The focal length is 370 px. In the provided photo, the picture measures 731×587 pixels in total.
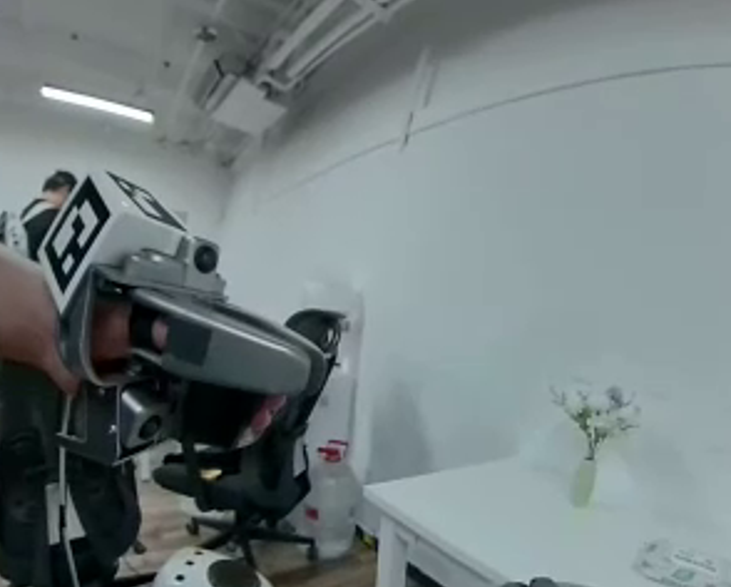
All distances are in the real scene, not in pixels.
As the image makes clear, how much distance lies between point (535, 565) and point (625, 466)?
59.4 centimetres

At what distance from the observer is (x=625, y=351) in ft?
3.181

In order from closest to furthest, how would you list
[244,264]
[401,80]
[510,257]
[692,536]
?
[692,536] → [510,257] → [401,80] → [244,264]

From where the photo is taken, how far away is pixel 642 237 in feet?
3.310

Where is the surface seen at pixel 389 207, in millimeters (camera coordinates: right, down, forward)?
(124, -504, 2329)

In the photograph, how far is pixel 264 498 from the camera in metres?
1.550

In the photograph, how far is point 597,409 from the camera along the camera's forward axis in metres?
0.749

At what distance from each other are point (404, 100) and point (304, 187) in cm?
136.0

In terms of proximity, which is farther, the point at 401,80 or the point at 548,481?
the point at 401,80

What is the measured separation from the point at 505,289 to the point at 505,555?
3.523 ft

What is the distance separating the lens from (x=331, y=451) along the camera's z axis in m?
2.032

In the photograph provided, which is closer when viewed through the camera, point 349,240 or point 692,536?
point 692,536

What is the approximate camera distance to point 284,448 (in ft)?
5.486

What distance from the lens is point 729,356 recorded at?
2.282 feet

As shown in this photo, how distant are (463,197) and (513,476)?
4.232ft

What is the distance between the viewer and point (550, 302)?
49.40 inches

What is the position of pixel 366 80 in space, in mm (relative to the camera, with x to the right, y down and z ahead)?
(-81, -1682, 3073)

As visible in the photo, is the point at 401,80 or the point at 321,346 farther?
the point at 401,80

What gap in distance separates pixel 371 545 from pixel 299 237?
8.064 feet

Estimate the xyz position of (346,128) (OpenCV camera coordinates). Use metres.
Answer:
(-0.196, -1.296, 3.134)

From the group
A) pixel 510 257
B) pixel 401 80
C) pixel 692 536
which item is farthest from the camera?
pixel 401 80

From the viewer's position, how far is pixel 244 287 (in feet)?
15.149

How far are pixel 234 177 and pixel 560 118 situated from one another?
5.728 meters
